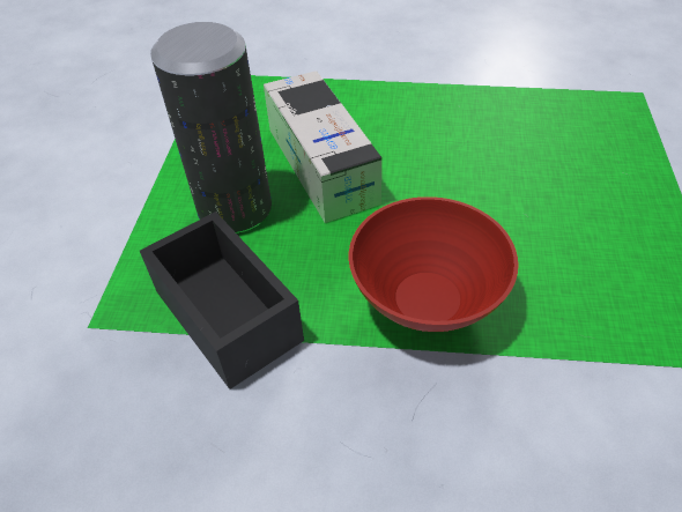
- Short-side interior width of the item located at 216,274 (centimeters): 4.1 centimetres
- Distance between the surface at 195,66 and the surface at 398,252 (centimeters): 16.5 centimetres
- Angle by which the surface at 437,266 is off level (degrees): 47°
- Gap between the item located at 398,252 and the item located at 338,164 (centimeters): 4.1 centimetres
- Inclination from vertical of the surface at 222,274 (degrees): 90°
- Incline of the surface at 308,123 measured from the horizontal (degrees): 0°
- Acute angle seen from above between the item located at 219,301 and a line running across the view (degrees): 52°
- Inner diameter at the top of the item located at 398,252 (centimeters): 9.4 centimetres
